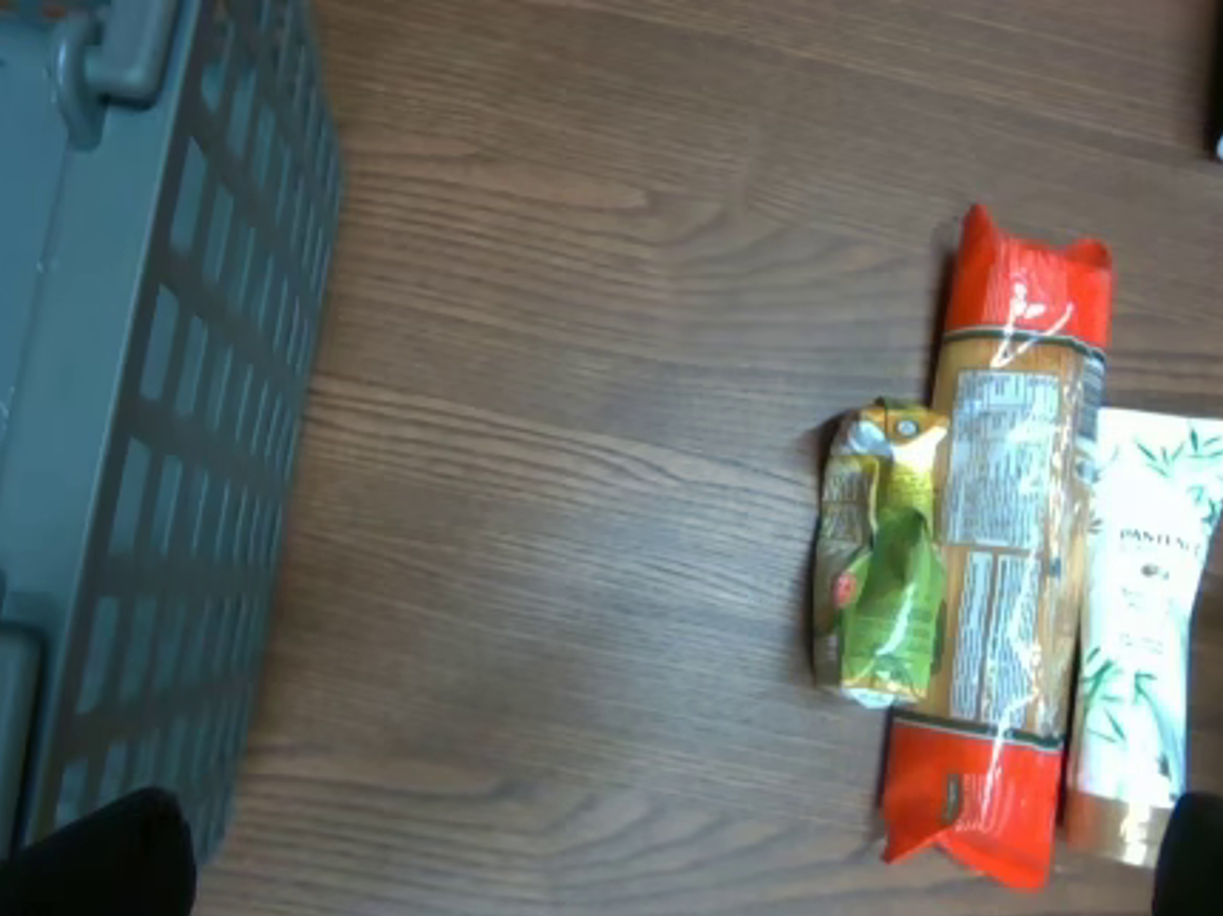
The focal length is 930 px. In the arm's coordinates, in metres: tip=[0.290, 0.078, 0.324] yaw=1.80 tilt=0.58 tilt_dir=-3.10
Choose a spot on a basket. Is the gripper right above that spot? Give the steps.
Basket: pixel (118, 436)
Going straight down, the gripper lands at: (568, 667)
Offset right in the picture: about -0.096 m
Offset up in the picture: about 0.057 m
Picture right, in the arm's axes = (cos(yaw), sin(yaw)) = (cos(1.80), sin(1.80)) = (-0.227, 0.974)
Picture up, in the arm's axes = (-sin(yaw), cos(yaw)) = (-0.974, -0.227)
Move = offset right * picture right + offset up * picture up = -0.096 * (-0.227, 0.974) + 0.057 * (-0.974, -0.227) = (-0.034, -0.106) m
Target = tip + move = (0.290, 0.078) + (-0.034, -0.106) = (0.256, -0.028) m
Length of the move = sqrt((-0.034)^2 + (-0.106)^2) = 0.111 m
Lined up (within 0.02 m)? 0.111 >= 0.02, so no
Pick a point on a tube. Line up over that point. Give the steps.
Tube: pixel (1164, 453)
Going straight down, the gripper lands at: (568, 667)
Offset right in the picture: about 0.281 m
Offset up in the picture: about 0.106 m
Picture right, in the arm's axes = (cos(yaw), sin(yaw)) = (cos(1.80), sin(1.80)) = (-0.227, 0.974)
Picture up, in the arm's axes = (-sin(yaw), cos(yaw)) = (-0.974, -0.227)
Move = offset right * picture right + offset up * picture up = 0.281 * (-0.227, 0.974) + 0.106 * (-0.974, -0.227) = (-0.167, 0.250) m
Target = tip + move = (0.290, 0.078) + (-0.167, 0.250) = (0.123, 0.328) m
Length of the move = sqrt((-0.167)^2 + 0.250^2) = 0.301 m
Lined up before moving (within 0.02 m)? 0.301 >= 0.02, so no
